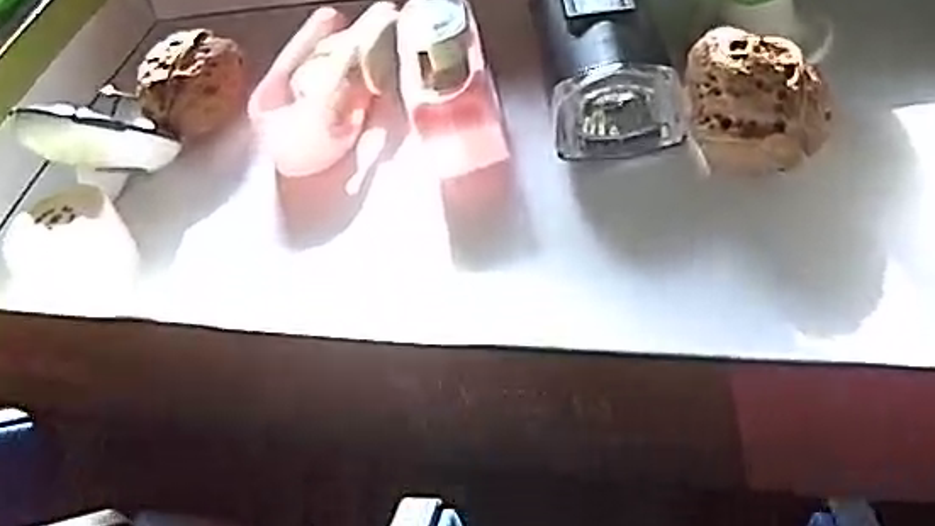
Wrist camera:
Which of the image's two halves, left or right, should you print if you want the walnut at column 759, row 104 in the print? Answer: right
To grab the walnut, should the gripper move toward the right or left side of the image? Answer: right
